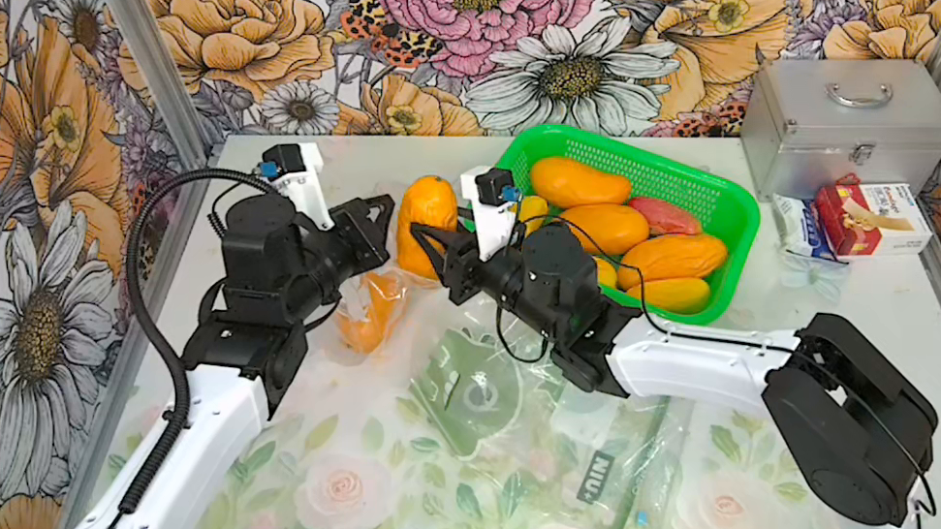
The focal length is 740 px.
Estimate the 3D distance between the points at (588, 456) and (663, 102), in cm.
59.7
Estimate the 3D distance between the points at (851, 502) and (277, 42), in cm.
97.2
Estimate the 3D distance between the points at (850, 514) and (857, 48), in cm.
82.3
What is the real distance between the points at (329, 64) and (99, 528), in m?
0.82
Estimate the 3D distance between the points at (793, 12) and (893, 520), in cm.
77.5
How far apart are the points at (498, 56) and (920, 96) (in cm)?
64.6
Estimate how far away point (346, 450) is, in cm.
91.1
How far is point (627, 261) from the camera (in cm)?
104.5
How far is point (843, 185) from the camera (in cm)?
112.8
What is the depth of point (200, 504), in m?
0.50
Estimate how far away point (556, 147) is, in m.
1.13
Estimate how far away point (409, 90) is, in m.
1.19
